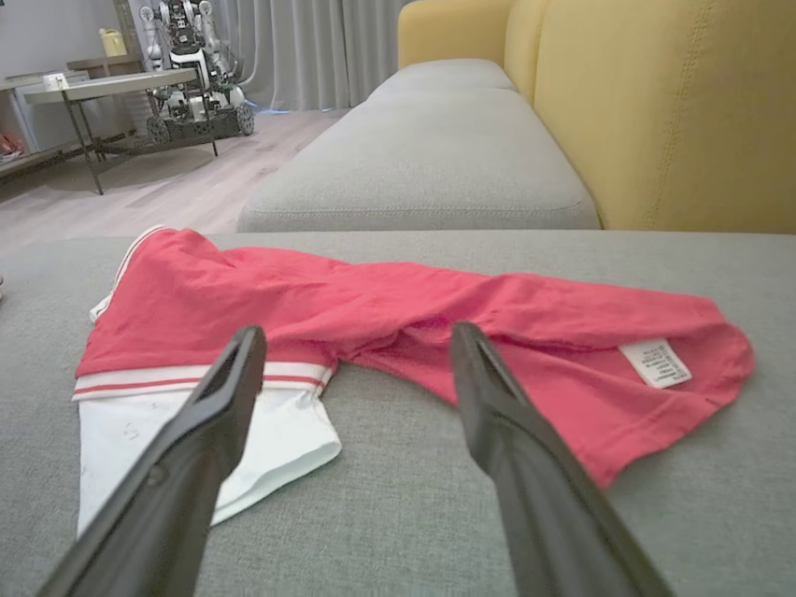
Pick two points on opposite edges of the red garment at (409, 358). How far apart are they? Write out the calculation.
Actual span: about 38.5 cm
Opposite edges: (99, 316), (729, 402)
Apparent span = sqrt((729 - 99)^2 + (402 - 316)^2) = 636 px
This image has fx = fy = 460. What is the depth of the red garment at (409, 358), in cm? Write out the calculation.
Distance = focal length * actual span / apparent span = 460 * 38.5 / 636 = 27.8 cm
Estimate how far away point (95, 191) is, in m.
2.218
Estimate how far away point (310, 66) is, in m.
3.690
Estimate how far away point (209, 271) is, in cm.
31.9
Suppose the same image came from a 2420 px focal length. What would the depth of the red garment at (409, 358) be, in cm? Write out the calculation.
Distance = focal length * actual span / apparent span = 2420 * 38.5 / 636 = 146.5 cm
